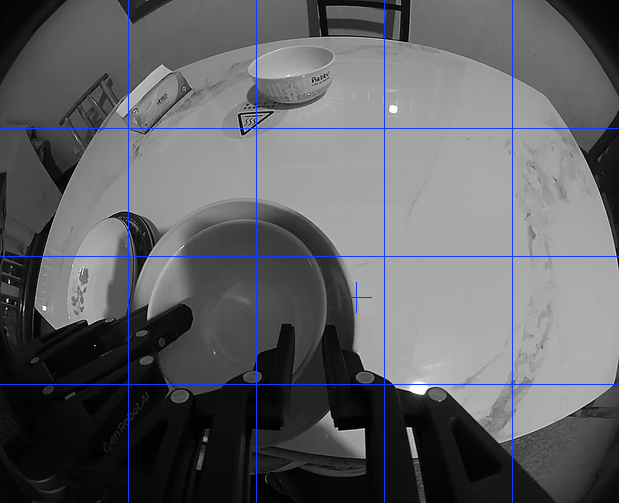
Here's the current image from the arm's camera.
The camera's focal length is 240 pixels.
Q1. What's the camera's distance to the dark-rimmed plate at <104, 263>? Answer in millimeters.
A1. about 239 mm

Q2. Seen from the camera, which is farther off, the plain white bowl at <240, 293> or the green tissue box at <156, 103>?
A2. the green tissue box

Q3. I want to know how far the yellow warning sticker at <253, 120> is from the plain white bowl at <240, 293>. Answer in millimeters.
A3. about 243 mm

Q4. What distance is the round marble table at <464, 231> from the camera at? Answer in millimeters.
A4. about 191 mm

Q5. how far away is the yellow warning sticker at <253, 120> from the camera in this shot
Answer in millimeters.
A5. about 272 mm

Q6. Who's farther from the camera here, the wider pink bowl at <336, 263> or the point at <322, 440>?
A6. the point at <322, 440>

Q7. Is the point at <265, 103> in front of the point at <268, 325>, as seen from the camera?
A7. no

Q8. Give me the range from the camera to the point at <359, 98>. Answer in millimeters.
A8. about 258 mm

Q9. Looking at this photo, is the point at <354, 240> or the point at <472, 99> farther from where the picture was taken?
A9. the point at <472, 99>

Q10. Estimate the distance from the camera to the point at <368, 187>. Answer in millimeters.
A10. about 218 mm

